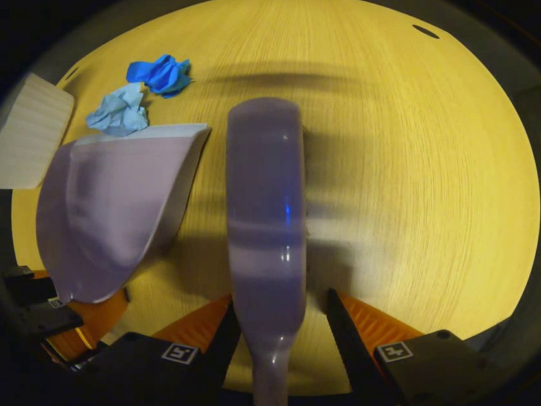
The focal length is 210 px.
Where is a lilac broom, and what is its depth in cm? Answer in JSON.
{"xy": [265, 205], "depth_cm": 8.5}
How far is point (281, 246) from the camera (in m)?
0.086
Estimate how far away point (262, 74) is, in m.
0.130
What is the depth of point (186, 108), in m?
0.140
